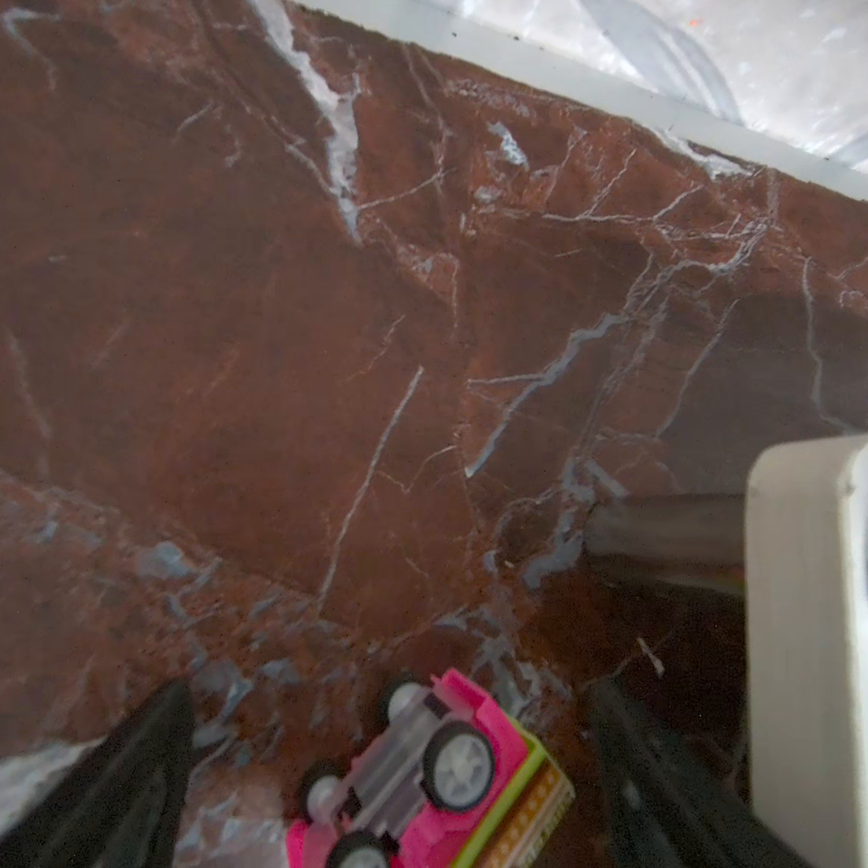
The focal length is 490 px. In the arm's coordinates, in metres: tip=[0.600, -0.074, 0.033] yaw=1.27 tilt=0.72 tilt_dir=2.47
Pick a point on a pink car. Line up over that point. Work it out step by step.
Pink car: pixel (394, 815)
Going straight down, the gripper lands at: (370, 687)
Gap right in the picture ≈ -0.002 m
Gap up in the picture ≈ -0.014 m
Picture right, in the arm's axes = (cos(yaw), sin(yaw)) = (cos(1.27), sin(1.27)) = (0.296, 0.955)
Picture up, in the arm's axes = (-sin(yaw), cos(yaw)) = (-0.955, 0.296)
Move = gap right · picture right + gap up · picture up = -0.002 · (0.296, 0.955) + (-0.014) · (-0.955, 0.296) = (0.013, -0.006) m
New position = tip + move = (0.600, -0.074) + (0.013, -0.006) = (0.613, -0.080) m
Distance to move = √(0.013² + (-0.006)²) = 0.014 m
Already lined up (within 0.02 m)? 0.014 < 0.02, so yes
